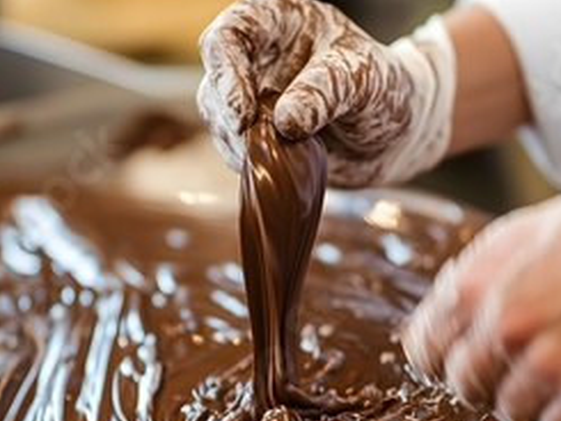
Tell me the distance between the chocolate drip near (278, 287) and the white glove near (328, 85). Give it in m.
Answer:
0.109
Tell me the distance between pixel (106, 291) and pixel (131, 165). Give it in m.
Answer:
0.233
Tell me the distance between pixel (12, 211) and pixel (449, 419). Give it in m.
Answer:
0.464
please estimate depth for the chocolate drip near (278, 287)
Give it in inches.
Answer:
37.5
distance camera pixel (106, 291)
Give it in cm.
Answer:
115.5
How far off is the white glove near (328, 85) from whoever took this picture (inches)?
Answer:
38.0
